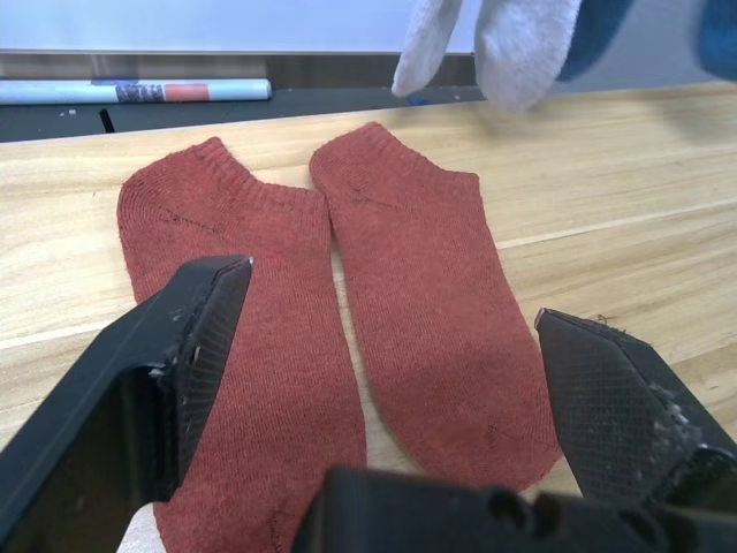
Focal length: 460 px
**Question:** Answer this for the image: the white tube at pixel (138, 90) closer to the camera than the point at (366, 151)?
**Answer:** no

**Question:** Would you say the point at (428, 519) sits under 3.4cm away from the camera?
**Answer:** no

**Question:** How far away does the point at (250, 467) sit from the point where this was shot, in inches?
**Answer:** approx. 6.6in

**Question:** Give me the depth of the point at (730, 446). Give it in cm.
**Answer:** approx. 6.1cm

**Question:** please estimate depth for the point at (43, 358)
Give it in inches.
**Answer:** approx. 6.8in

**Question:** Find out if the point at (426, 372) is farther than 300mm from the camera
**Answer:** no

